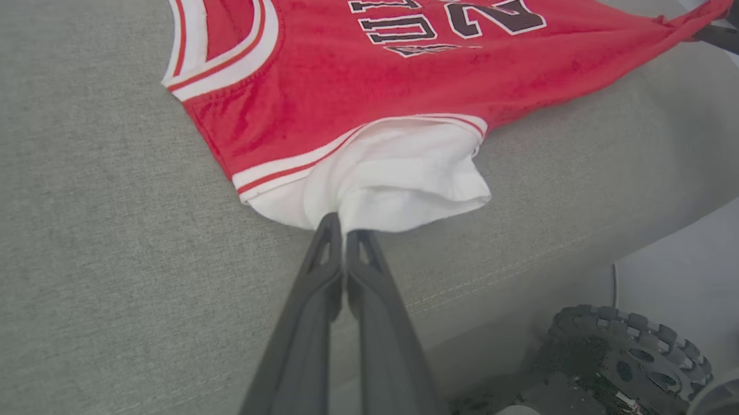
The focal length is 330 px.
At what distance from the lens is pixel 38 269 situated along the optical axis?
0.512 ft

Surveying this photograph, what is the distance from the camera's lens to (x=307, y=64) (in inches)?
9.07

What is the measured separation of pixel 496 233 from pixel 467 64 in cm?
13.3

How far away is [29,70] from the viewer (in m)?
0.185

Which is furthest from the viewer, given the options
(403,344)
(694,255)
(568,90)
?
(694,255)

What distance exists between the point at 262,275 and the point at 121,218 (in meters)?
0.083

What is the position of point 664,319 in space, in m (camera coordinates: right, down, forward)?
(0.581, 0.222, 0.643)

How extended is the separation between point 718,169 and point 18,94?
0.622m

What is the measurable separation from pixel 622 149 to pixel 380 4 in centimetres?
25.5

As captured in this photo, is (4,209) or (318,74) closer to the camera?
(4,209)

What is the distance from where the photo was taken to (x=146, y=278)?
0.560 ft

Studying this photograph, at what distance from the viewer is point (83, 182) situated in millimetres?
172

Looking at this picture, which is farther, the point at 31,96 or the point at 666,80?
the point at 666,80

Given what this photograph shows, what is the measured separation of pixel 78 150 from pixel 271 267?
0.130 m

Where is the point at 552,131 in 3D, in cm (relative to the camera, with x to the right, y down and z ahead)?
(15.7, -6.5, 28.0)

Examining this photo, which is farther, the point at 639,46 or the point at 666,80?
the point at 666,80

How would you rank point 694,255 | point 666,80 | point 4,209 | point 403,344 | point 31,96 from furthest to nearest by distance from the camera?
point 694,255, point 666,80, point 31,96, point 4,209, point 403,344

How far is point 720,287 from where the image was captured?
2.332ft

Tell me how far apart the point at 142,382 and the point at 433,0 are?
0.353 metres

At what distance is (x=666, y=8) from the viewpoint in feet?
1.398

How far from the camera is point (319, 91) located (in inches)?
8.86

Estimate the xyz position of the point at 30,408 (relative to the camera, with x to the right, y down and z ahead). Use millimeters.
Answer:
(-165, 99, 145)

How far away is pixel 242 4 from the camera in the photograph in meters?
0.241
